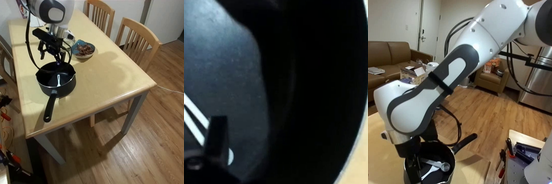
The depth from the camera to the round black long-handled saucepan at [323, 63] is 22 cm.
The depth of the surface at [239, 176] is 24 cm.
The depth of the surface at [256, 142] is 25 cm.
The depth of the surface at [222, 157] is 13 cm.
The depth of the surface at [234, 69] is 25 cm.
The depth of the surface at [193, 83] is 24 cm.
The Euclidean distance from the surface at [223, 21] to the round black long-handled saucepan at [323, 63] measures 7 cm.
